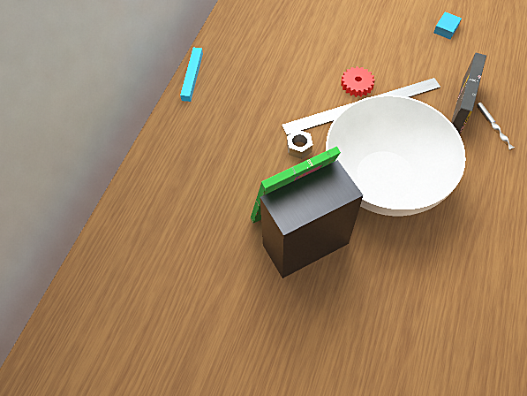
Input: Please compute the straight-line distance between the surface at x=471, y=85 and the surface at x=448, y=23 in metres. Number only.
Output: 0.165
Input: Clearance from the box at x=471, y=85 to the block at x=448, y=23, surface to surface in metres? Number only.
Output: 0.081
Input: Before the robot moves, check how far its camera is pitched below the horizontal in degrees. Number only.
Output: 60
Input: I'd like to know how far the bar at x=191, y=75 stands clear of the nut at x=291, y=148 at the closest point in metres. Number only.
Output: 0.157
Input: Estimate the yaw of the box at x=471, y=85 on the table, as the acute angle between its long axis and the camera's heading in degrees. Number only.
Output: 24
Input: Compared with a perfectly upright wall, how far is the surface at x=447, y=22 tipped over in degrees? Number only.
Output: 90
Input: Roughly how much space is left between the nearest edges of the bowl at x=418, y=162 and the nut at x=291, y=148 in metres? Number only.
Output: 0.032
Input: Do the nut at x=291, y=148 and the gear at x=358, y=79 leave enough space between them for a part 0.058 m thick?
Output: yes
